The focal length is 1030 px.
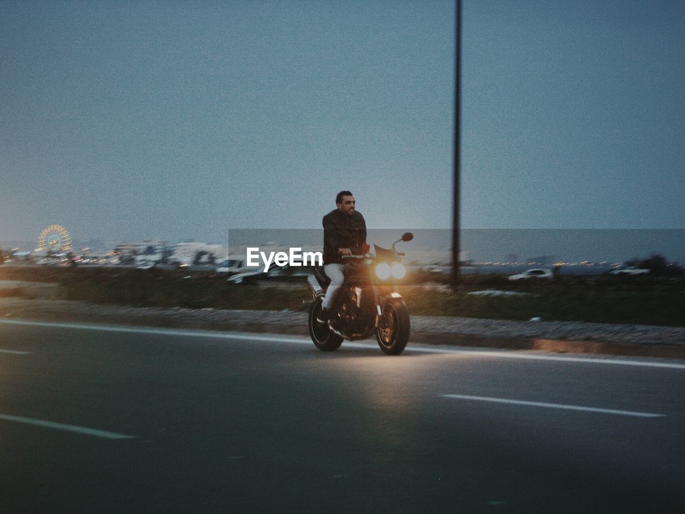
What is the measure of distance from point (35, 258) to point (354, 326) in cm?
4712

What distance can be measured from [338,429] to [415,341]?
26.5ft

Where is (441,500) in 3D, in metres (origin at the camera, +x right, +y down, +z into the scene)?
(0.55, 1.37, 5.78)

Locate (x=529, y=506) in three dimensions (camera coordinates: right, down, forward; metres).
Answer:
(1.02, 1.36, 5.63)

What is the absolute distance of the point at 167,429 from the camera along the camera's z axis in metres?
8.09

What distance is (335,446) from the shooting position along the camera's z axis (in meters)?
7.33

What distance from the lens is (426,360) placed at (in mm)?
13108

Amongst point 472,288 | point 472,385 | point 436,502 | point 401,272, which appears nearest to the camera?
point 436,502

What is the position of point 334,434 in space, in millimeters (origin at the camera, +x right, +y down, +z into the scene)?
(-64, 1348, 7805)

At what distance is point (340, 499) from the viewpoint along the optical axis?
5809 millimetres

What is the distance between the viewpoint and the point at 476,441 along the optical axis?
7522 mm

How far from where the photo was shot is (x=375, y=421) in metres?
8.39

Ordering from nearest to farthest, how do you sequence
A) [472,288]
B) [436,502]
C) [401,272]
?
[436,502] < [401,272] < [472,288]

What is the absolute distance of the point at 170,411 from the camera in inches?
355

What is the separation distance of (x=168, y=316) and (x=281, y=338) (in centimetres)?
439

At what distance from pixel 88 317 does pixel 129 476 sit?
15.1 metres

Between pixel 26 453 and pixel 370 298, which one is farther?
pixel 370 298

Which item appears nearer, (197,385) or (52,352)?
(197,385)

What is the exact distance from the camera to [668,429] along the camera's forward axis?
8.02 m

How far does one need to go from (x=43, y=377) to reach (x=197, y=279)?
66.3 ft

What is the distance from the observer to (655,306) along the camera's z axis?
18.3 metres

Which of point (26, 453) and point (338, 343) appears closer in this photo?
point (26, 453)

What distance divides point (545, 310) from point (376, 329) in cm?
603
